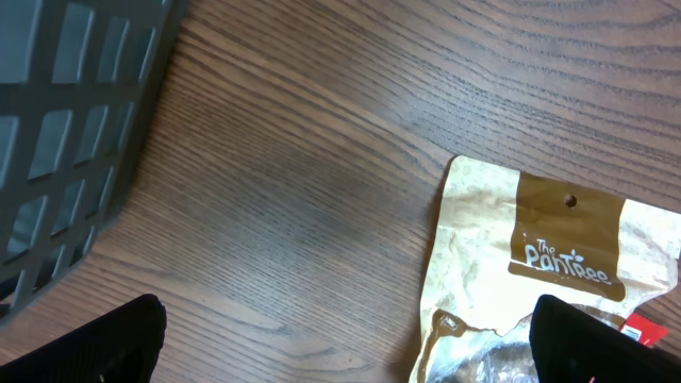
Prompt: Under 40 cm from my fingertips to the tan pouch at pixel 537,261? Answer yes or no.
Response: Yes

